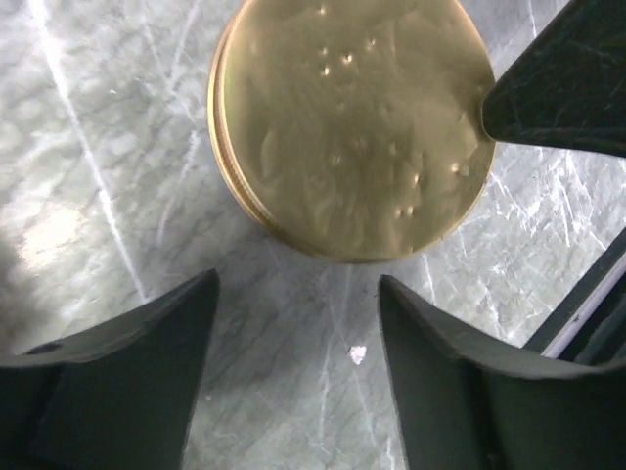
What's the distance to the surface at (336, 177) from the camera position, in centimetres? 9.7cm
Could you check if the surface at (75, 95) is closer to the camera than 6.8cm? no
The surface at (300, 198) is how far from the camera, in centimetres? 9.5cm
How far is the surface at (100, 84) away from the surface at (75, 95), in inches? 0.4in
